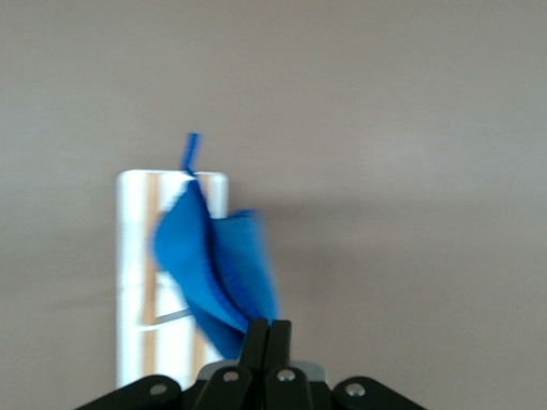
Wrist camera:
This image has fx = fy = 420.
Out of the towel located at column 212, row 268 and the surface at column 5, row 409, closest to the camera is the towel located at column 212, row 268.
The surface at column 314, row 176 lies at a distance from the towel located at column 212, row 268 of about 32.4 cm.
Relative to the camera, the surface at column 230, row 139 sits at a depth of 46.5 cm.
In camera coordinates, the surface at column 460, row 241 has a depth of 54.4 cm.
The camera is separated from the surface at column 154, row 54 by 44.2 cm.
